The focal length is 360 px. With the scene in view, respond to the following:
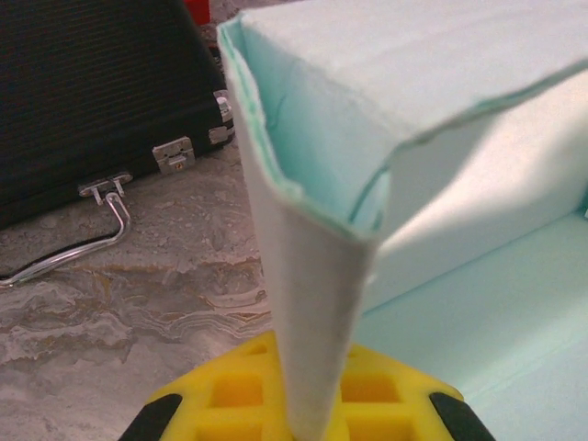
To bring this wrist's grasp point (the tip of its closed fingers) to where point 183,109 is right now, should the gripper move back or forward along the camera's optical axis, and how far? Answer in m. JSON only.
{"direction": "forward", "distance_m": 0.143}

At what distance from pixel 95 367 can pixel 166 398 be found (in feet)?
0.734

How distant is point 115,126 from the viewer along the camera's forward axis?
0.225 metres

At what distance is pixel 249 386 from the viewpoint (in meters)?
0.071

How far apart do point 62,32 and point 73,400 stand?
0.796ft

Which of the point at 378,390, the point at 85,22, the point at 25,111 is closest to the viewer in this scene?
the point at 378,390

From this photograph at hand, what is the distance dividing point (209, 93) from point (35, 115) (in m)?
0.106

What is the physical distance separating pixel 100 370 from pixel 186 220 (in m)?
0.119

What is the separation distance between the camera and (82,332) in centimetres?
24.7

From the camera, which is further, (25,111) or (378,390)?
(25,111)

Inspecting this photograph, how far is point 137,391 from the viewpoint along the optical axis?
24.2cm

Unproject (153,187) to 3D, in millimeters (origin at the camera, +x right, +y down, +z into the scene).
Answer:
(-114, -26, 283)

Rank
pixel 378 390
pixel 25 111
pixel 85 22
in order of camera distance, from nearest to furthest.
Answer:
pixel 378 390 < pixel 25 111 < pixel 85 22

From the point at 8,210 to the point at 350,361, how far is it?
0.813ft

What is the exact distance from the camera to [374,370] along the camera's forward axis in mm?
71

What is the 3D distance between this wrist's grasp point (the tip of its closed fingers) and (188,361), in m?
0.189

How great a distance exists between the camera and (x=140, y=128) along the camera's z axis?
0.229 m

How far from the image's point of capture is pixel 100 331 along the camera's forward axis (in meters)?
0.249

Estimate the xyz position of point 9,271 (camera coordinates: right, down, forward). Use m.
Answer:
(-0.202, 0.035, 0.249)

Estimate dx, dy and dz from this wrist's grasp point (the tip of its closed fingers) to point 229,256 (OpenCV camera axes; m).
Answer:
(-0.055, -0.008, 0.185)

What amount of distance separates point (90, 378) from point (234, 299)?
108 mm

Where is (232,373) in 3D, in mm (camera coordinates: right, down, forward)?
(-13, 30, 71)

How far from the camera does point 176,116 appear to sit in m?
0.234

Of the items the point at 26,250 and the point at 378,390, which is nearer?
the point at 378,390

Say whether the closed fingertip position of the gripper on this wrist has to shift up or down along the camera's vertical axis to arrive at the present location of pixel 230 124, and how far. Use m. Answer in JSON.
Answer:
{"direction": "up", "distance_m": 0.105}

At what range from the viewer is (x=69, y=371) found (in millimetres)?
239

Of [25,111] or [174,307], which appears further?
[174,307]
